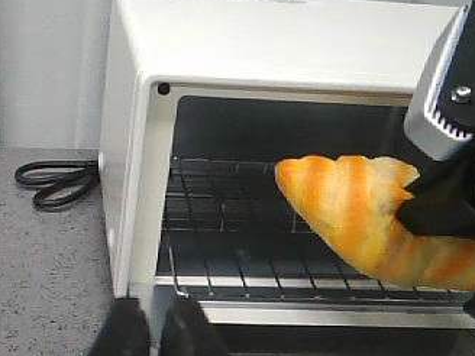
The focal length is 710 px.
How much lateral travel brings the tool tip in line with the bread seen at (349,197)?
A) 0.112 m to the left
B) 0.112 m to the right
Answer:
B
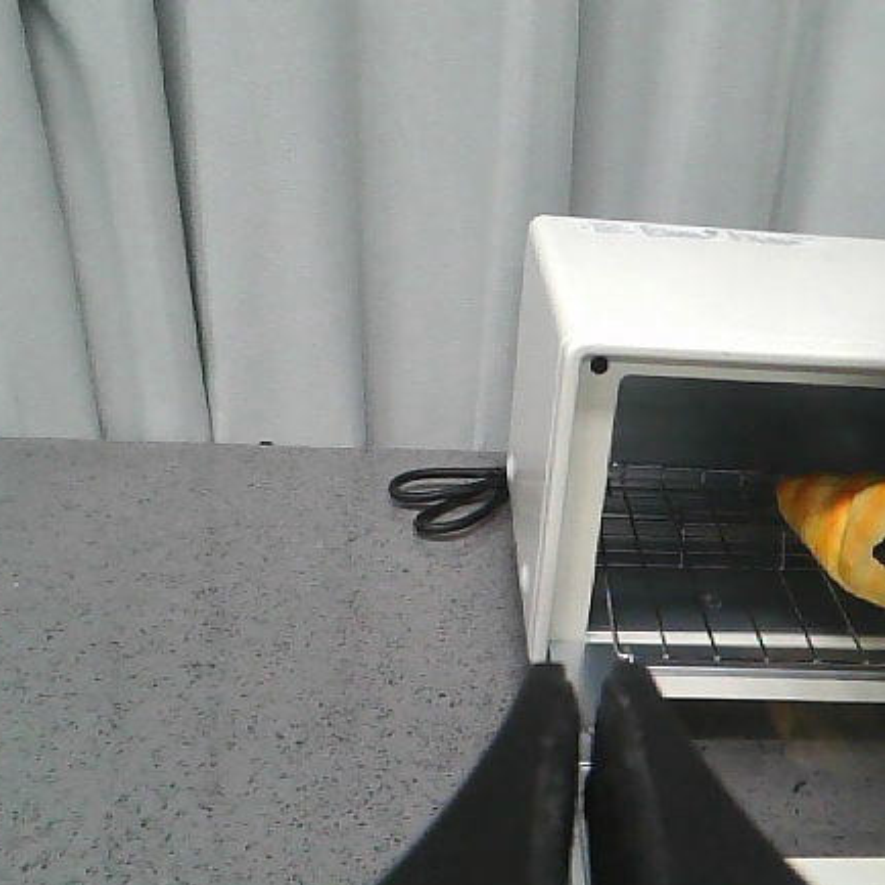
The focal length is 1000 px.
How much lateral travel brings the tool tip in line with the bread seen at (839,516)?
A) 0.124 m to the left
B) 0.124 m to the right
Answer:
B
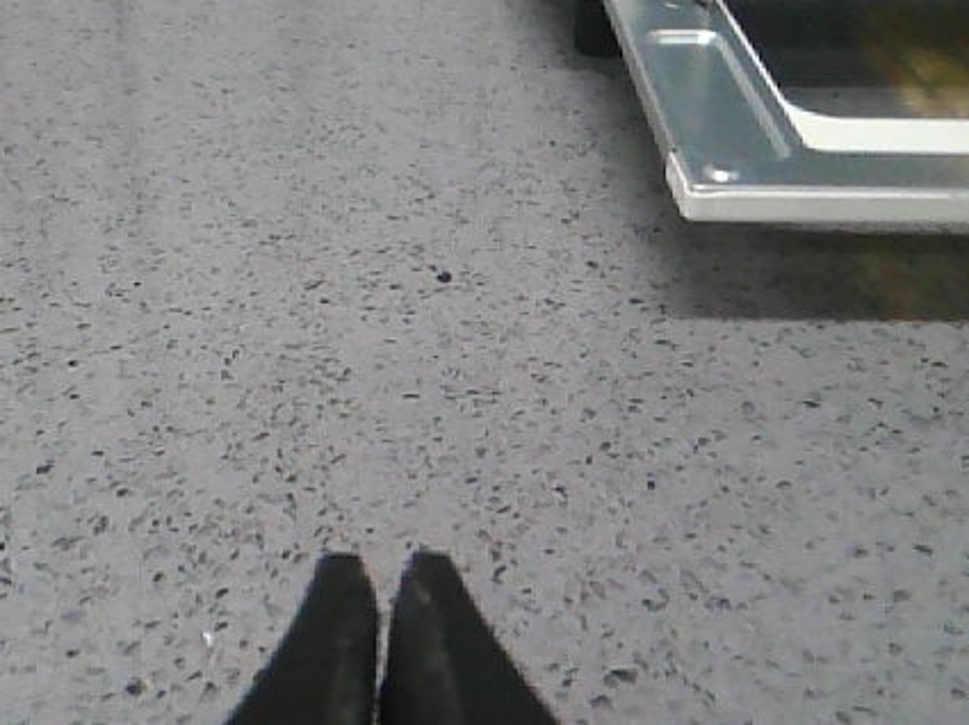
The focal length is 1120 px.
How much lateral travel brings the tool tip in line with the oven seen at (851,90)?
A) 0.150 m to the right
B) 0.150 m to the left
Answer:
A
